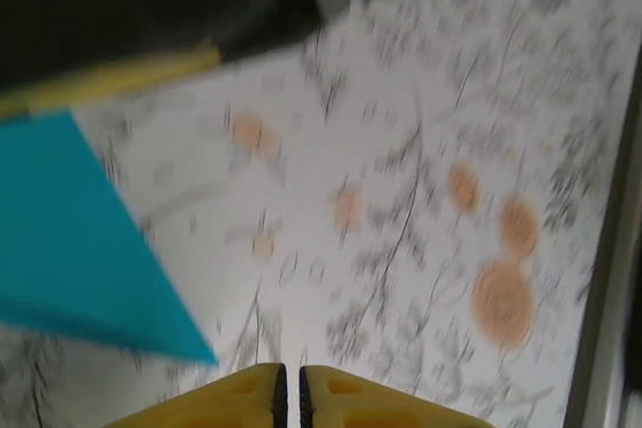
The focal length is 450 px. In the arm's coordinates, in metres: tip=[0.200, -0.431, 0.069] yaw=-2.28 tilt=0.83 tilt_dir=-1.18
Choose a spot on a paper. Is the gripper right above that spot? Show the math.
Paper: at (17, 231)
Going straight down, the gripper lands at: (217, 372)
Gap right in the image ≈ -0.060 m
Gap up in the image ≈ 0.039 m
Image right, in the arm's axes = (cos(yaw), sin(yaw)) = (cos(-2.28), sin(-2.28)) = (-0.651, -0.759)
Image up, in the arm's axes = (-sin(yaw), cos(yaw)) = (0.759, -0.651)
Move = gap right * image right + gap up * image up = -0.060 * (-0.651, -0.759) + 0.039 * (0.759, -0.651) = (0.069, 0.020) m
Goal = tip + move = (0.200, -0.431) + (0.069, 0.020) = (0.269, -0.411) m
Distance to move = sqrt(0.069^2 + 0.020^2) = 0.072 m
Lined up (within 0.02 m)? 0.072 >= 0.02, so no
